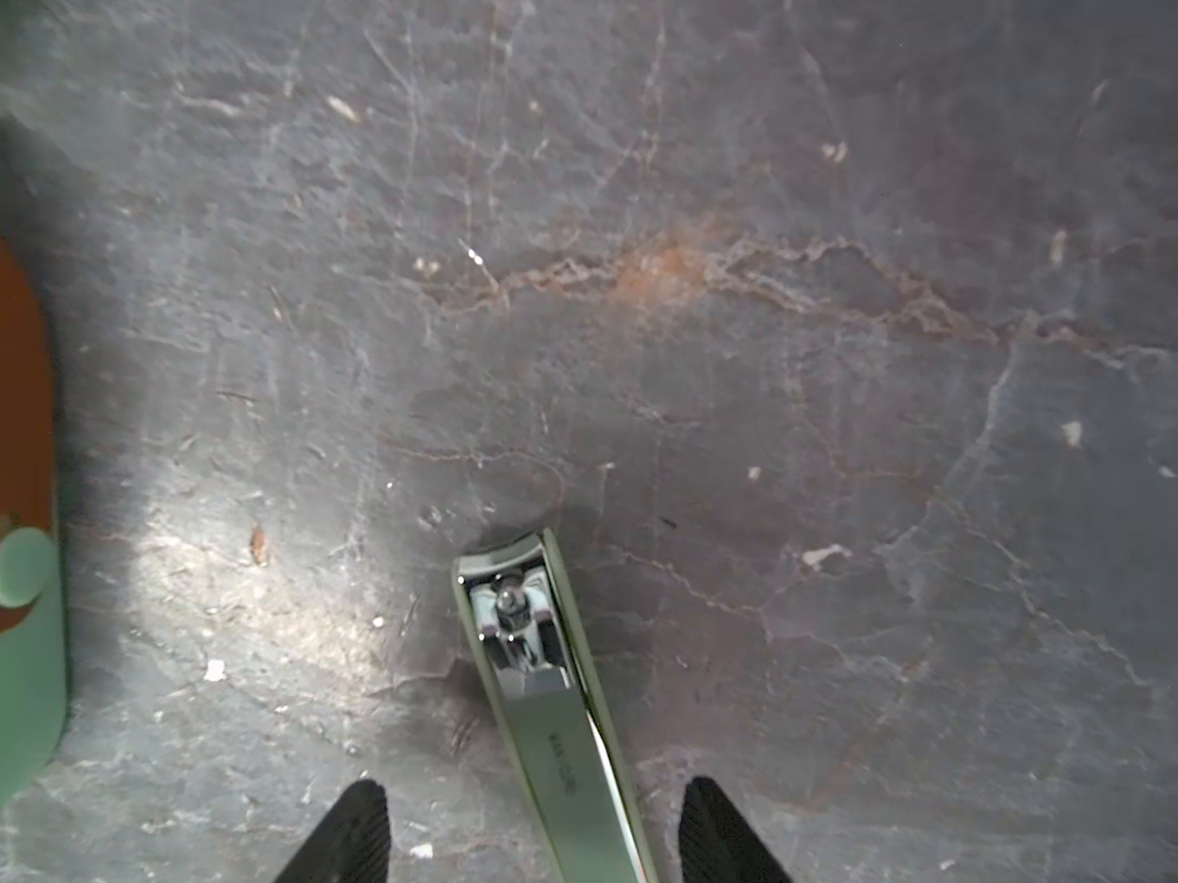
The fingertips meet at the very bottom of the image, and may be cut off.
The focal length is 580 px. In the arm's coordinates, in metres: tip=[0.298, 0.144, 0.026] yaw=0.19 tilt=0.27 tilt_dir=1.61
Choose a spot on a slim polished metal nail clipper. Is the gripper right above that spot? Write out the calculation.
Slim polished metal nail clipper: at (553, 730)
Where the gripper would land: (535, 768)
Error right in the picture ≈ 0.004 m
Error up in the picture ≈ 0.008 m
Picture right, in the arm's axes = (cos(yaw), sin(yaw)) = (cos(0.19), sin(0.19)) = (0.982, 0.189)
Picture up, in the arm's axes = (-sin(yaw), cos(yaw)) = (-0.189, 0.982)
Move = error right × picture right + error up × picture up = 0.004 × (0.982, 0.189) + 0.008 × (-0.189, 0.982) = (0.002, 0.009) m
New position = tip + move = (0.298, 0.144) + (0.002, 0.009) = (0.300, 0.153) m
Distance to move = √(0.002² + 0.009²) = 0.009 m
Lined up (within 0.02 m)? 0.009 < 0.02, so yes
